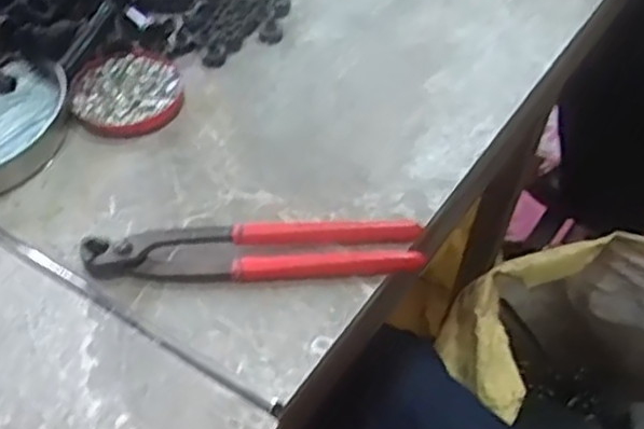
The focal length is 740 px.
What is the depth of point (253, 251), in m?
0.443
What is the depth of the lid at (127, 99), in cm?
54.6
